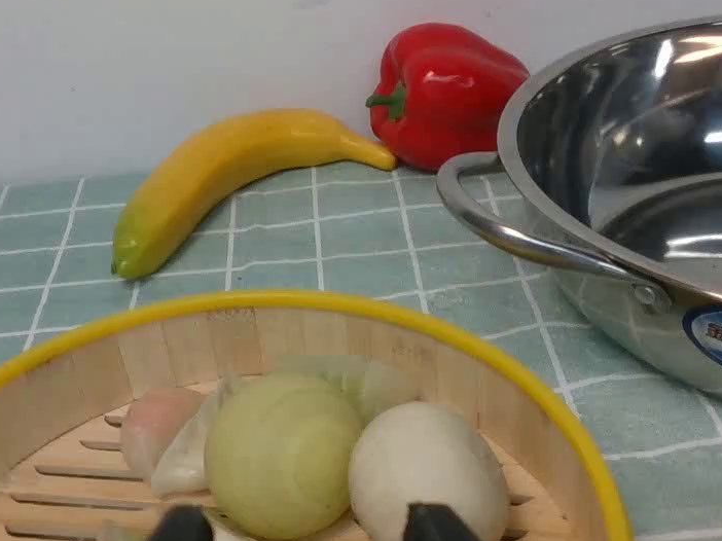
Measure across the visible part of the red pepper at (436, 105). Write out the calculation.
Physical size ≈ 7.6 cm
Edges: (411, 163), (470, 31)
Size in the image = √((470 - 411)² + (163 - 31)²) = 145 px
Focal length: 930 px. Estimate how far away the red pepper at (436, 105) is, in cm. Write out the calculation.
Depth = focal length × physical size / size in the image = 930 × 7.6 / 145 = 48.7 cm
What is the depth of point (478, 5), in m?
0.522
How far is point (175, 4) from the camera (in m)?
0.516
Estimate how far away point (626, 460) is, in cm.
33.5
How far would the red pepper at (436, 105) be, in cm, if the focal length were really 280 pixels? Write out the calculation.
Depth = focal length × physical size / size in the image = 280 × 7.6 / 145 = 14.7 cm
